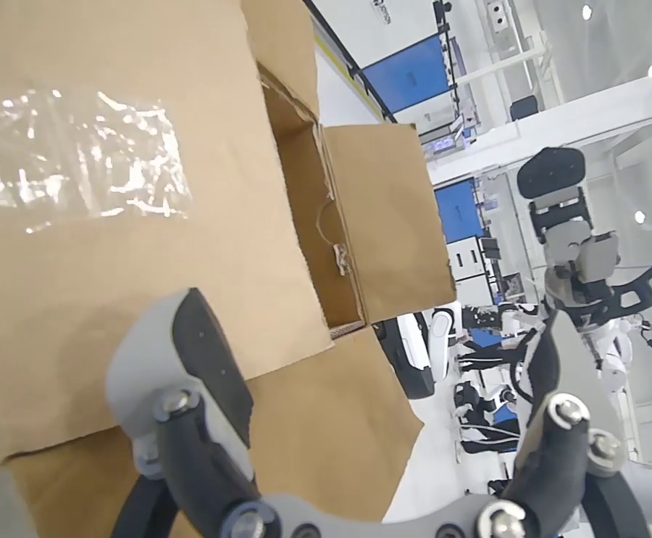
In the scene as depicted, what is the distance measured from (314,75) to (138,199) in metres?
0.31

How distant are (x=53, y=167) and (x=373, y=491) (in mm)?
240

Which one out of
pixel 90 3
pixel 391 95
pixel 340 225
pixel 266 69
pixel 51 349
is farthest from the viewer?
pixel 391 95

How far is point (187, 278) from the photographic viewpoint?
0.17 meters

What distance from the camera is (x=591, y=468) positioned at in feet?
0.21

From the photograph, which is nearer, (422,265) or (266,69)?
(266,69)

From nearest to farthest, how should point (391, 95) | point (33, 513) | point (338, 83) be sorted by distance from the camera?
point (33, 513) < point (338, 83) < point (391, 95)

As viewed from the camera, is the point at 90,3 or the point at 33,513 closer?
the point at 33,513

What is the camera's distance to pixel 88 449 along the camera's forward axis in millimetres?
115

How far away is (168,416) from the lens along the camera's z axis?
8.0cm

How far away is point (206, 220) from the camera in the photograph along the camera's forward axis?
0.598 feet

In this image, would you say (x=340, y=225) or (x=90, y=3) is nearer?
(x=90, y=3)

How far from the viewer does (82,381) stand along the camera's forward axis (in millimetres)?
121

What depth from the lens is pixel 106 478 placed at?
0.374 ft

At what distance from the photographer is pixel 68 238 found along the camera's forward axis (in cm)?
13.1

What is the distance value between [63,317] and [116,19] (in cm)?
13.5

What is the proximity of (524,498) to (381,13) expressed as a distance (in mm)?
3841

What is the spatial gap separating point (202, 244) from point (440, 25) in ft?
13.34

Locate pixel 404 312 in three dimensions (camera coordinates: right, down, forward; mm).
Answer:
(88, 49, 378)

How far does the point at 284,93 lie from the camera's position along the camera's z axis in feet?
1.14

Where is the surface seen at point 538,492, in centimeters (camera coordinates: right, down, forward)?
(4.0, 4.3, 5.7)

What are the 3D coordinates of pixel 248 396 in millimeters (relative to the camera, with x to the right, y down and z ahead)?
(-24, 40, 110)

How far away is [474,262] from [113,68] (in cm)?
319.0
